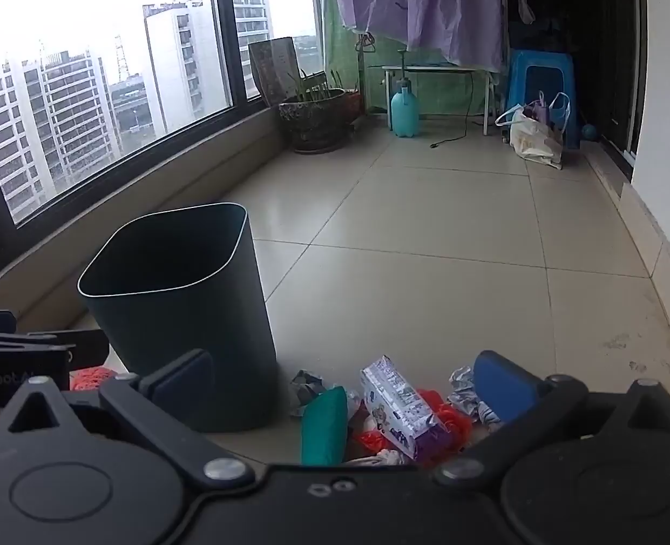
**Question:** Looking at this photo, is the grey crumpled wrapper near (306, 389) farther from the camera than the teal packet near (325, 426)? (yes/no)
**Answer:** Yes.

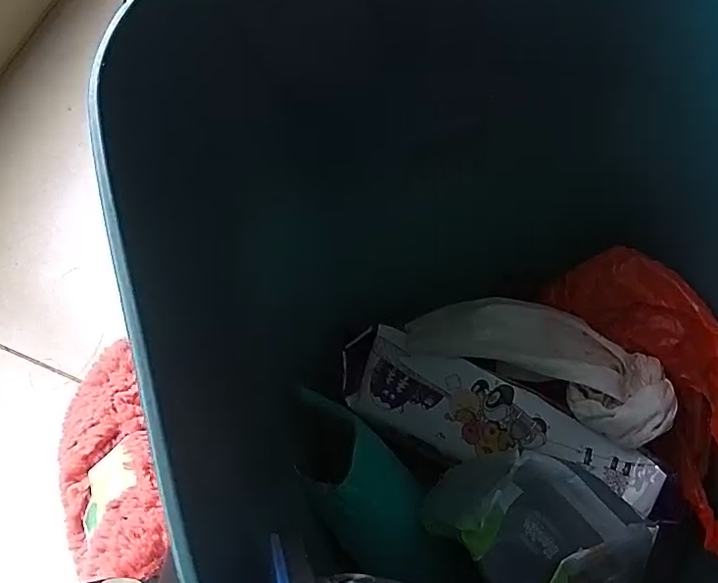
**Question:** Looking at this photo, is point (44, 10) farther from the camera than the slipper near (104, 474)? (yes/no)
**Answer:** Yes.

